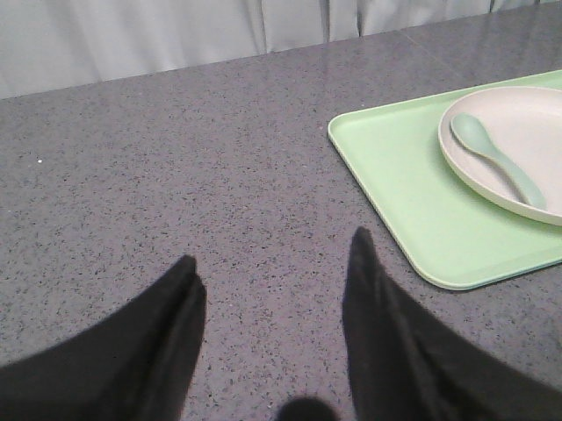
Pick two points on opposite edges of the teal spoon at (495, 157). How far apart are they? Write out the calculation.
Real size ≈ 14.2 cm
Edge pixels: (454, 116), (545, 207)
Size in pixels = √((545 - 454)² + (207 - 116)²) = 129 px
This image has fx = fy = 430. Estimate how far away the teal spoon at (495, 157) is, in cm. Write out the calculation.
Depth = focal length · real size / size in pixels = 430 · 14.2 / 129 = 47.3 cm
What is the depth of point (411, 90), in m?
0.595
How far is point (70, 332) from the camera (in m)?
0.343
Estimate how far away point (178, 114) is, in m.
0.577
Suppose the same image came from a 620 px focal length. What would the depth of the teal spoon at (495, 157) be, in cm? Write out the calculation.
Depth = focal length · real size / size in pixels = 620 · 14.2 / 129 = 68.2 cm
